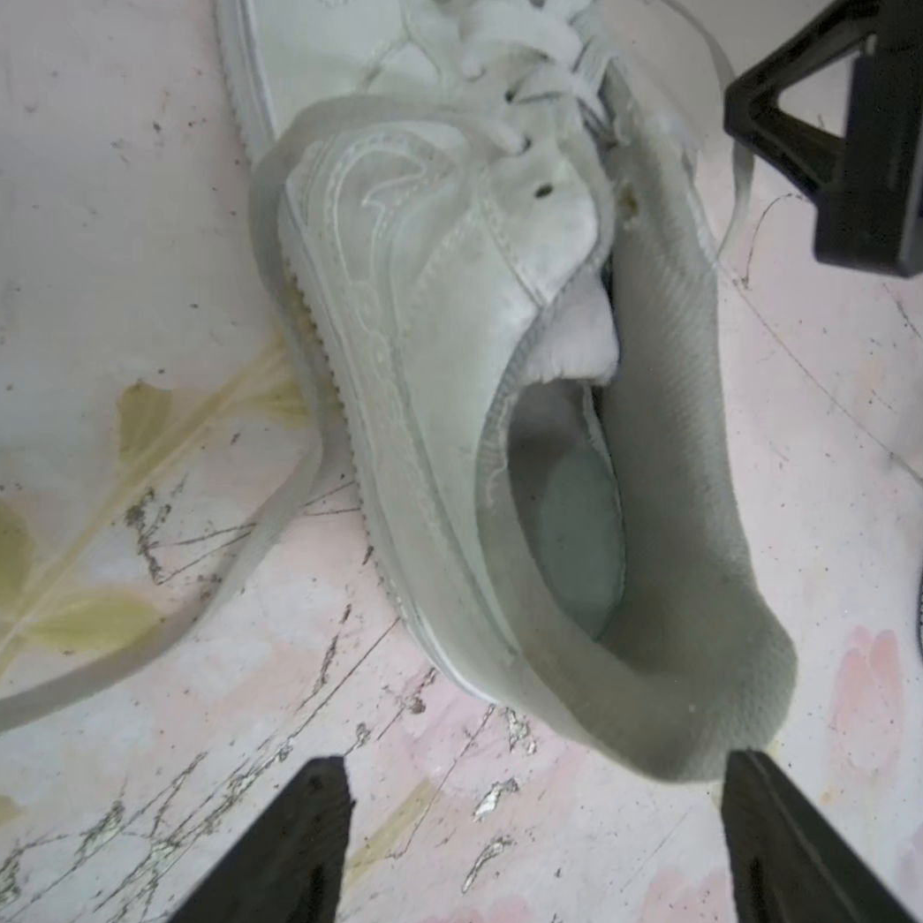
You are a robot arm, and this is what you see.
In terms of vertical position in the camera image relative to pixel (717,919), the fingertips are further up.
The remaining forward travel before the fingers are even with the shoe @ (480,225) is 5.8 cm.
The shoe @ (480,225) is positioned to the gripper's left.
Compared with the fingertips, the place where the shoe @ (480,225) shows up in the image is higher.
